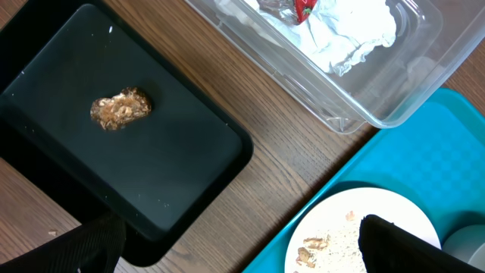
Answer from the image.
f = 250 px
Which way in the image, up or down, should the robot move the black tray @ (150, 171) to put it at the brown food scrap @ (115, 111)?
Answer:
up
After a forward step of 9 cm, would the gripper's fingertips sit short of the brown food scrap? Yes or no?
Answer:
yes
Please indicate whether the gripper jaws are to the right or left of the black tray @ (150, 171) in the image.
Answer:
right
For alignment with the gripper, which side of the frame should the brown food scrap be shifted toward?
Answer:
right
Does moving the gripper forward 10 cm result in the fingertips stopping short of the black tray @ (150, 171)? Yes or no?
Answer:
yes
